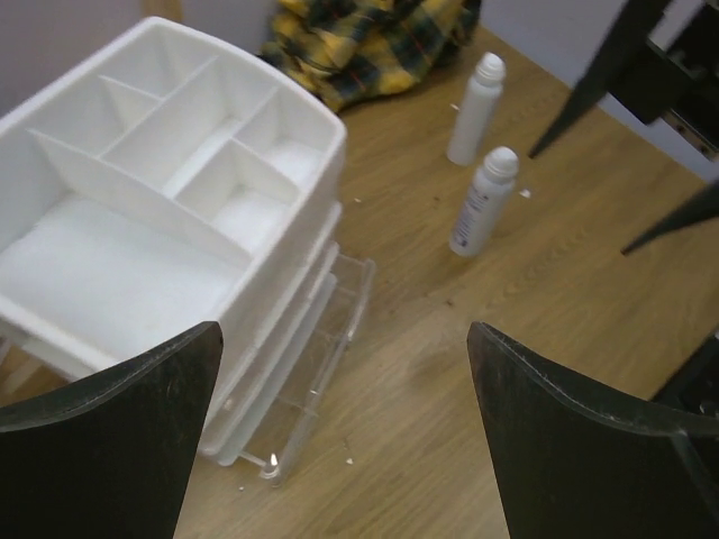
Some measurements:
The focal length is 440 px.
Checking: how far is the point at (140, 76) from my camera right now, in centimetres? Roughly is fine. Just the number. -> 32
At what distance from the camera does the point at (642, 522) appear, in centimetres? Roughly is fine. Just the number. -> 6
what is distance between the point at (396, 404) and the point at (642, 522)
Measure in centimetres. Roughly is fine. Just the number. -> 41
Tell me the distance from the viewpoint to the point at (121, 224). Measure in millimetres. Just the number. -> 295
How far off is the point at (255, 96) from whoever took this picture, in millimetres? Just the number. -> 333
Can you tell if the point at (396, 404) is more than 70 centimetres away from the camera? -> No
